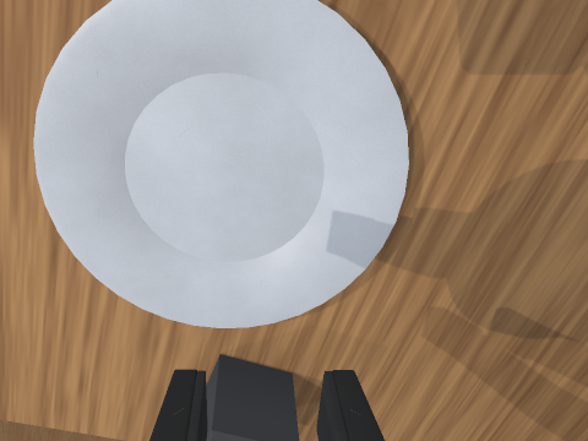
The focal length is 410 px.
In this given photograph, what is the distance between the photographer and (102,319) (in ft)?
0.765

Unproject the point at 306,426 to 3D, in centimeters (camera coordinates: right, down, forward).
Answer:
(0.8, 14.4, 28.7)

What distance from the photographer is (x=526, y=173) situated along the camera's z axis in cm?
21.5

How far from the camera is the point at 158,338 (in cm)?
24.3

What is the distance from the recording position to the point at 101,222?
194mm

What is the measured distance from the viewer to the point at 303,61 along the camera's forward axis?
17.1cm

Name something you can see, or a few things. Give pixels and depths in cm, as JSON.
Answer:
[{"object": "plate", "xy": [221, 156], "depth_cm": 19.2}, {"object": "block", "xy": [250, 402], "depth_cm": 22.8}]

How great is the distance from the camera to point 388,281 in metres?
0.237

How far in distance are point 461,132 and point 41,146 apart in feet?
0.635

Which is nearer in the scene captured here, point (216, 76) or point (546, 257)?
point (216, 76)

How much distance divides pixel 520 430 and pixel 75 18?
1.214 ft

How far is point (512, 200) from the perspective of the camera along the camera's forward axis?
221mm

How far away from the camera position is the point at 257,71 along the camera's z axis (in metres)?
0.176

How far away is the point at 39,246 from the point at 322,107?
16.4cm

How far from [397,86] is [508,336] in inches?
6.81

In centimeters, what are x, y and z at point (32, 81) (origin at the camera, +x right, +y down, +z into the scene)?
(-11.7, -6.2, 17.3)
